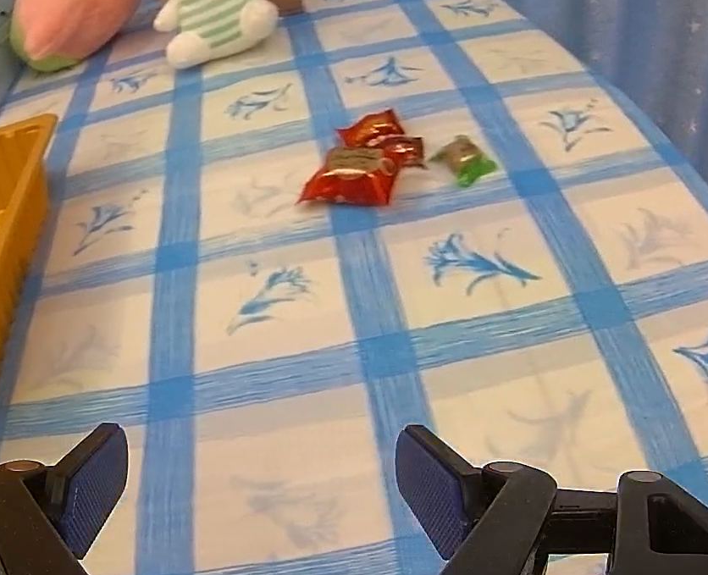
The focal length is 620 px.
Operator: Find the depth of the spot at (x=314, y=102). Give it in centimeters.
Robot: 49.6cm
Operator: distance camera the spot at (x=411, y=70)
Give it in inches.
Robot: 20.3in
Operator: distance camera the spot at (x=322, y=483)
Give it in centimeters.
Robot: 27.9cm
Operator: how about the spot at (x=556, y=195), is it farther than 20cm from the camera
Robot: yes
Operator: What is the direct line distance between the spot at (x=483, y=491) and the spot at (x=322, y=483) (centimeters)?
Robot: 19.4cm
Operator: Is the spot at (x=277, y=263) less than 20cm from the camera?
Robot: no
